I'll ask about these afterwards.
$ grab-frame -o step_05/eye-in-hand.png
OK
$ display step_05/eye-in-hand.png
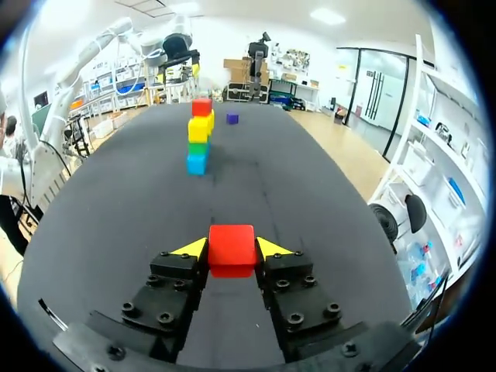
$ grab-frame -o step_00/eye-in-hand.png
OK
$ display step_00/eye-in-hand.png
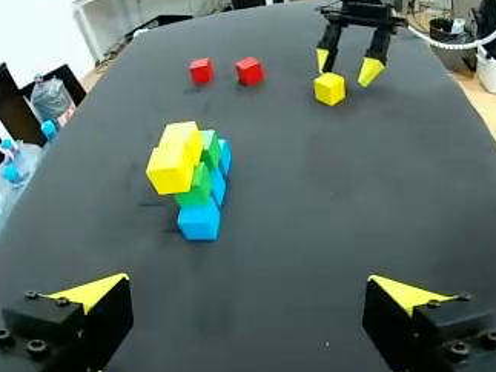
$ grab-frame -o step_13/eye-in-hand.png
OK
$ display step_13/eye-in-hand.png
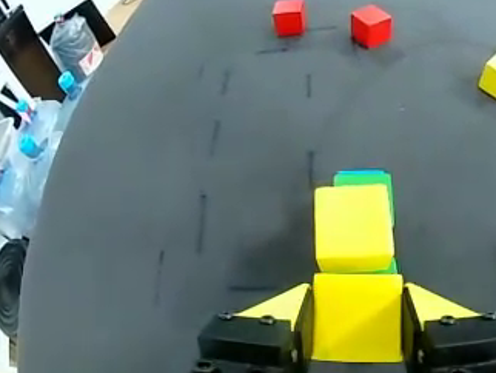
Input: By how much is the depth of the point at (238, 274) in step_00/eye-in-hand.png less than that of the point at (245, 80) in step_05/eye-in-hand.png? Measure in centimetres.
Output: 305.7 cm
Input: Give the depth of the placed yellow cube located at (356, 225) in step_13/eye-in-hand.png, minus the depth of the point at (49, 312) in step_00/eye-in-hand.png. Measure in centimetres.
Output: 5.5 cm
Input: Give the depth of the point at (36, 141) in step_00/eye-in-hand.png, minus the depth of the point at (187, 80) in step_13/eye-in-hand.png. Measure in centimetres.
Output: 139.1 cm
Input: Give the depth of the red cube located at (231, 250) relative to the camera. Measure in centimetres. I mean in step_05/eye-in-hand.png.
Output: 9.2 cm
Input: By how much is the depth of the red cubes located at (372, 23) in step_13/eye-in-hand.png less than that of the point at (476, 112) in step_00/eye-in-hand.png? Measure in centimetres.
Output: 8.7 cm
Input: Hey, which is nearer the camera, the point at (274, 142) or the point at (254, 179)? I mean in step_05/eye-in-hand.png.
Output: The point at (254, 179)
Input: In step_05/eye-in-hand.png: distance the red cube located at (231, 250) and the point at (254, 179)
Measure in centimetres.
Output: 20.5 cm
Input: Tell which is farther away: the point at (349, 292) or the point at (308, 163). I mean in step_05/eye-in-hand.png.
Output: The point at (308, 163)
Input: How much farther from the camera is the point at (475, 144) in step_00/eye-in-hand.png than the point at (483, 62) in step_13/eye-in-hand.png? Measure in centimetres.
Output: 7.1 cm
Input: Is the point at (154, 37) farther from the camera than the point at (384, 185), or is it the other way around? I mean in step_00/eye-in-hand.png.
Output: The point at (154, 37)
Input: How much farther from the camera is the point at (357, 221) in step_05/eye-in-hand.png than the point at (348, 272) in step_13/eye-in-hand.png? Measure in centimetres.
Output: 10.1 cm
